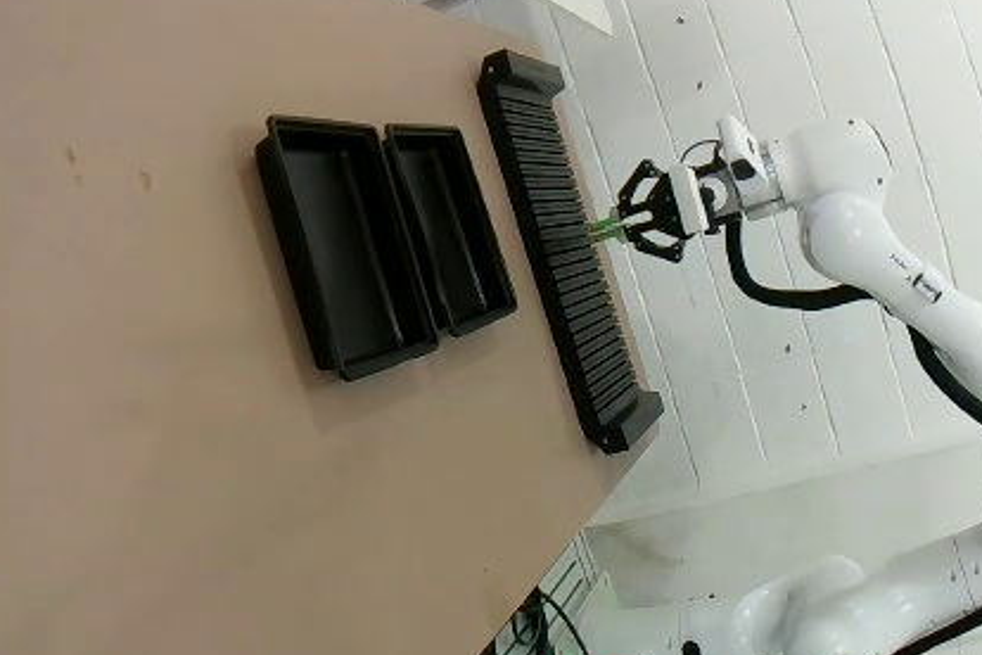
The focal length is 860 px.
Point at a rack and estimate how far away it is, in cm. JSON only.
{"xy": [563, 245], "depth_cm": 98.7}
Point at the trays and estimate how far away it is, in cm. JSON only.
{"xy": [380, 236], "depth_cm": 65.1}
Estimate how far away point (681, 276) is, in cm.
215.6
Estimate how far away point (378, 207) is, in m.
0.647
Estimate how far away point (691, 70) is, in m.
2.048
